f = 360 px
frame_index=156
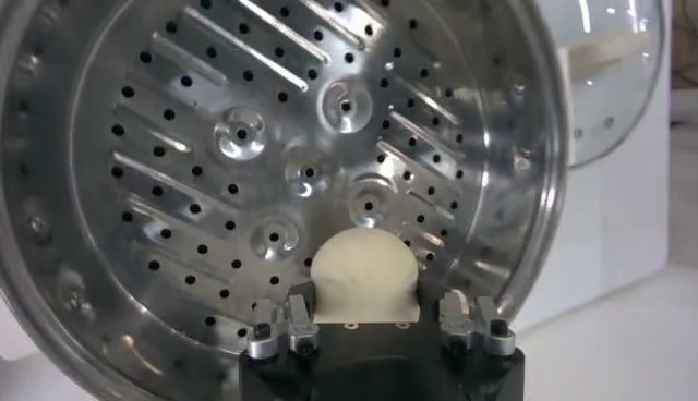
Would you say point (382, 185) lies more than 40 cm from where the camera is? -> No.
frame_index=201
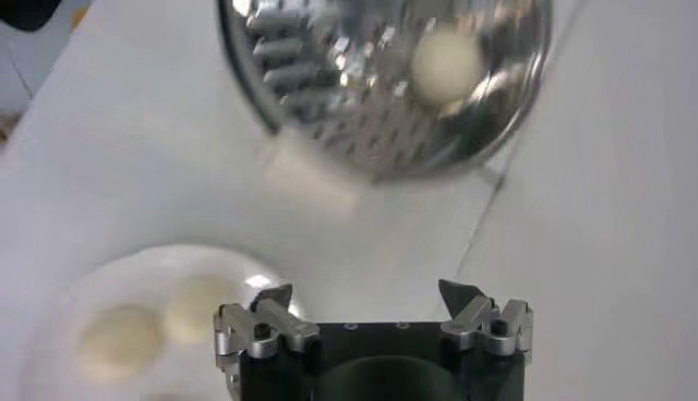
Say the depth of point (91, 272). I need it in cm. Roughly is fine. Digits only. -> 39
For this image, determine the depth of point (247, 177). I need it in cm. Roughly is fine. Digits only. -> 45
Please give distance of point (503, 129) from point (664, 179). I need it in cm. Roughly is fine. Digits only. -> 53
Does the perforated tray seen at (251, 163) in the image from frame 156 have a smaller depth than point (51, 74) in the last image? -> Yes.
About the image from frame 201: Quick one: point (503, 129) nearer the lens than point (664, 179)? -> Yes.
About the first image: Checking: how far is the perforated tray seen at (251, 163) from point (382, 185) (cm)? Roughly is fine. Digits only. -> 9
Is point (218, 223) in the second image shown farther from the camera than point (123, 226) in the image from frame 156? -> Yes.
